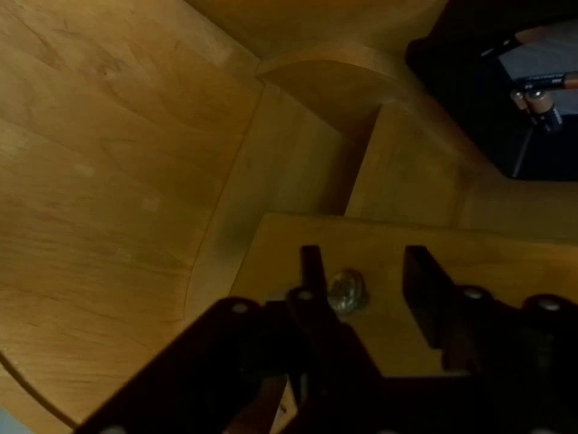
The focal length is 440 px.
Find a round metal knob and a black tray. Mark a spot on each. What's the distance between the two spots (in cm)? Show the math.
Round metal knob: at (346, 292), depth ≈ 19.2 cm
Black tray: at (577, 147), depth ≈ 31.6 cm
Difference in the image plane ≈ 20.1 cm
Depth difference = 31.6 − 19.2 = 12.4 cm
Distance = √(difference in the image plane² + depth difference²) = √(20.1² + 12.4²) = 23.6 cm
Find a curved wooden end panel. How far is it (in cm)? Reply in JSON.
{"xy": [77, 181], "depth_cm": 32.7}
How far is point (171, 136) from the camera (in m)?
0.37
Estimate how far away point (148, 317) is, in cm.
36.4
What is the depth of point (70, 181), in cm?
32.3
